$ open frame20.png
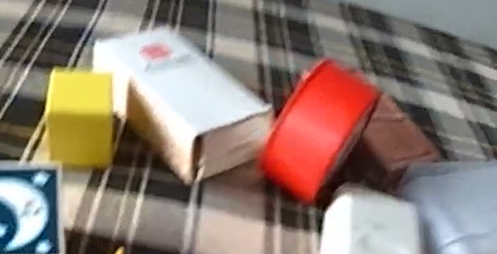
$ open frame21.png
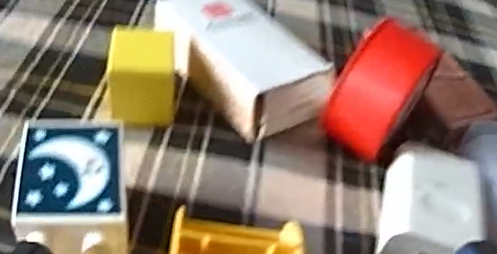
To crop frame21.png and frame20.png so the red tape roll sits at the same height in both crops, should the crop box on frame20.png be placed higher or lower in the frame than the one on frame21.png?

Lower.

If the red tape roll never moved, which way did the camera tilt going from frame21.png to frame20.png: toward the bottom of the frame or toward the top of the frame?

Toward the top of the frame.

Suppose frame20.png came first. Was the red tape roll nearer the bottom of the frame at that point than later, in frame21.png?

Yes.

